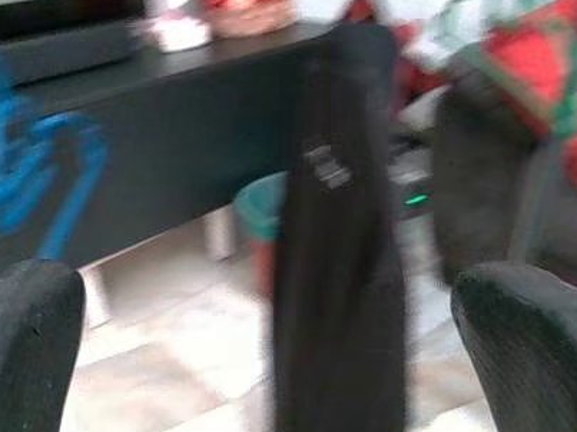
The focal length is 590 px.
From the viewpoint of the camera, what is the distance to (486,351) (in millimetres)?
94

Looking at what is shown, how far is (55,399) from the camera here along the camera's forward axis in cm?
8.4

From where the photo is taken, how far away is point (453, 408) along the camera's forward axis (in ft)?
3.60

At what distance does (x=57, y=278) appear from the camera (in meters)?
0.09

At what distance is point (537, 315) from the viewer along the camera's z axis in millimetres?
80

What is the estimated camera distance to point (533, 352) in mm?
80

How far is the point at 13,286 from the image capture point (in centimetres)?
7.9

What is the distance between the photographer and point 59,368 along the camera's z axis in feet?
0.28
